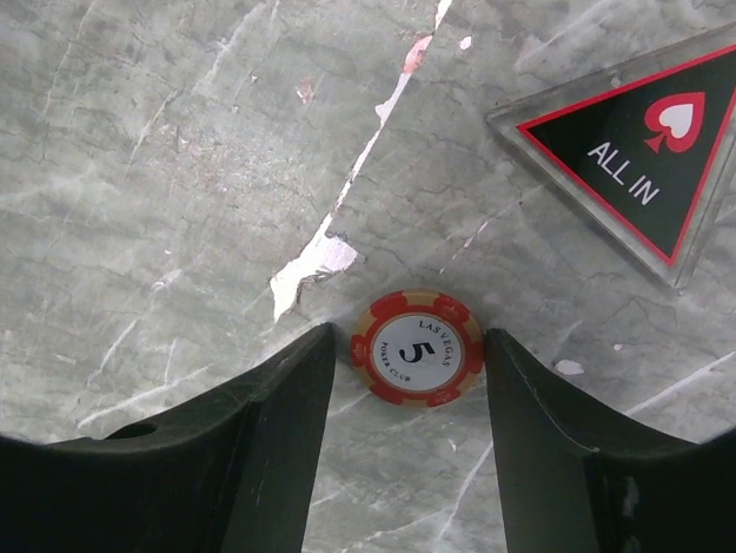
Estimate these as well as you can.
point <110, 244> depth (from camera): 152 millimeters
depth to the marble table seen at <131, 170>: 142 millimeters
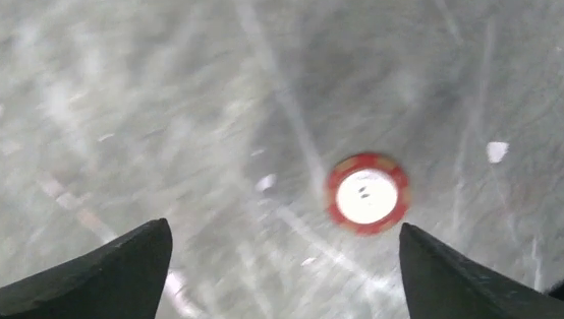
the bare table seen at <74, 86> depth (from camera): 215 millimeters
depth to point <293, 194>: 212 millimeters
